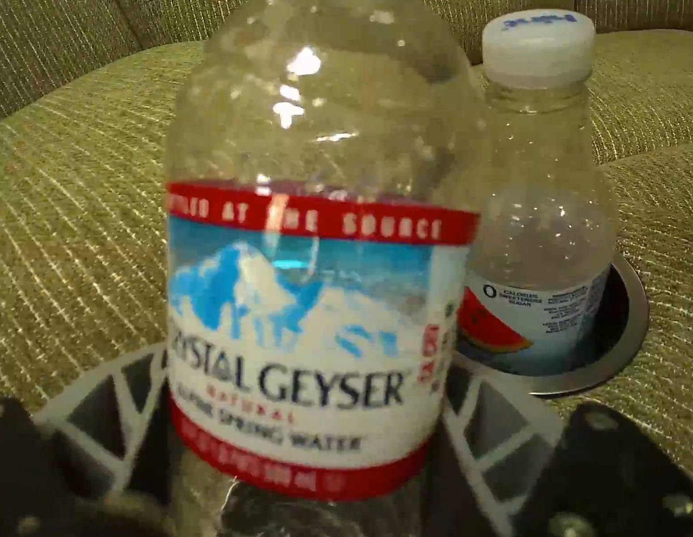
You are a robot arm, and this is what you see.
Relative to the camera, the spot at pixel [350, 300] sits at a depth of 7.0cm.
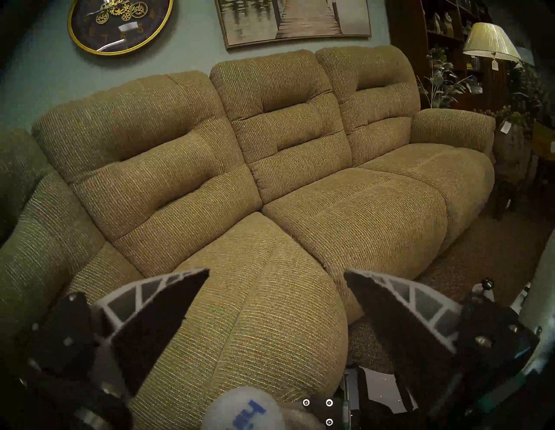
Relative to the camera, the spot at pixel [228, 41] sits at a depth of 108.2cm.
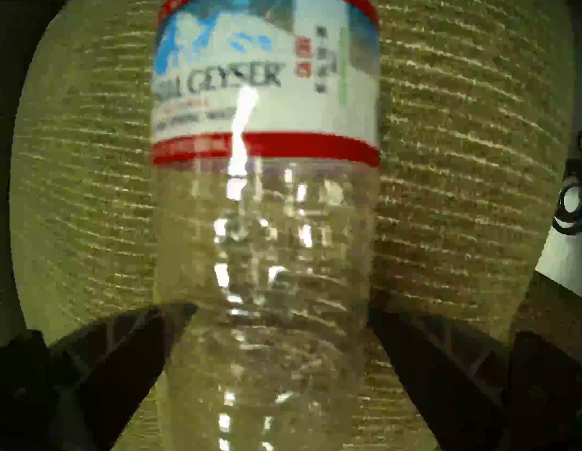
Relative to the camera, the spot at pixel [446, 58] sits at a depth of 9.3cm.
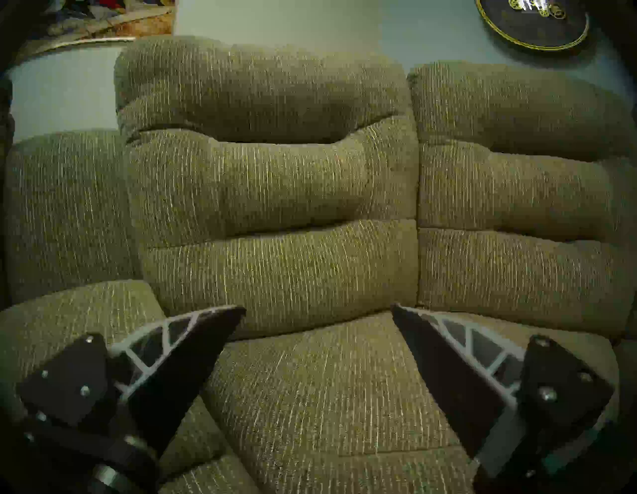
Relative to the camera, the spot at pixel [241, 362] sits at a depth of 38.9cm.
